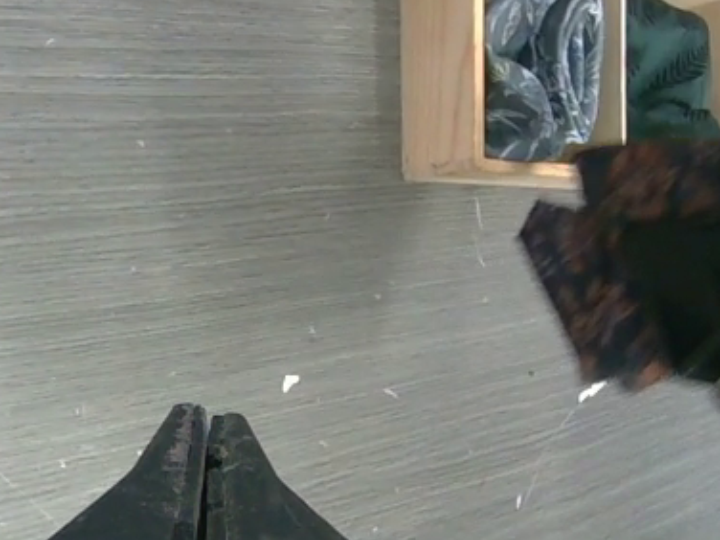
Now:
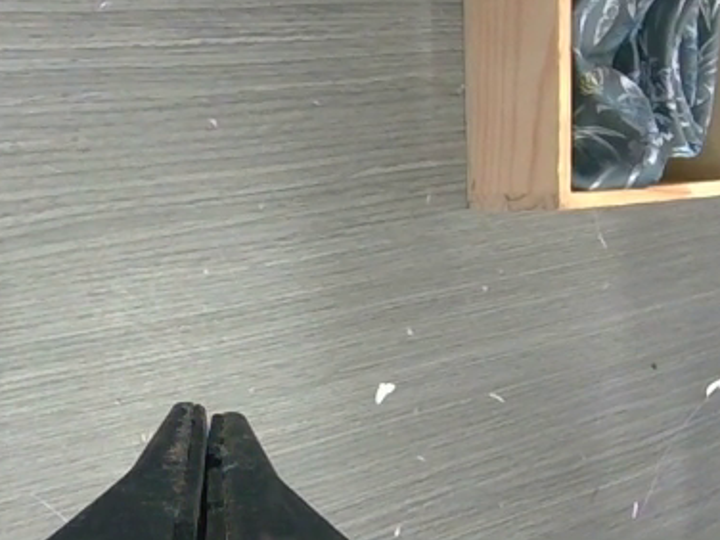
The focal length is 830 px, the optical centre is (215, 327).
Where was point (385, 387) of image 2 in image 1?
[291, 378]
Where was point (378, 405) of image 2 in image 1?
[284, 393]
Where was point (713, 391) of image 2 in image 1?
[585, 398]
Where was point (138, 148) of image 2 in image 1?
[77, 161]
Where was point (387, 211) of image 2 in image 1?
[291, 225]
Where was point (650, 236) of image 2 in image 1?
[523, 259]
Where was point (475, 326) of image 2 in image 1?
[370, 329]
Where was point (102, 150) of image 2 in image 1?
[46, 161]
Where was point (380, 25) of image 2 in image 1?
[284, 69]
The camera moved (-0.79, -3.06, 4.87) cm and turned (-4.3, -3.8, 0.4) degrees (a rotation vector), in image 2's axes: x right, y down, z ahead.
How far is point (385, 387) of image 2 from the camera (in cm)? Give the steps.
Same point in image 1: (291, 378)
Lens distortion: small
With the camera's turn undone = (291, 378) rotated by (4.3, 3.8, -0.4) degrees = (347, 315)
Disparity in y = 315 - 387 = -72 px
Pixels from centre = 315 - 327 = -12 px
Depth = (focal length · move down - pixels from centre · move ahead) / disparity = (830 · (-3.06) - (-12) · 4.87) / (-72) = (-2539.8 - (-58.44)) / (-72) = -2481.36 / (-72) = 34.5 cm
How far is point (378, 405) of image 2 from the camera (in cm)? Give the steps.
Same point in image 1: (284, 393)
Lens distortion: small
With the camera's turn undone = (284, 393) rotated by (4.3, 3.8, -0.4) degrees = (340, 330)
Disparity in y = 330 - 405 = -75 px
Pixels from centre = 330 - 327 = 3 px
Depth = (focal length · move down - pixels from centre · move ahead) / disparity = (830 · (-3.06) - 3 · 4.87) / (-75) = (-2539.8 - 14.61) / (-75) = -2554.41 / (-75) = 34.1 cm
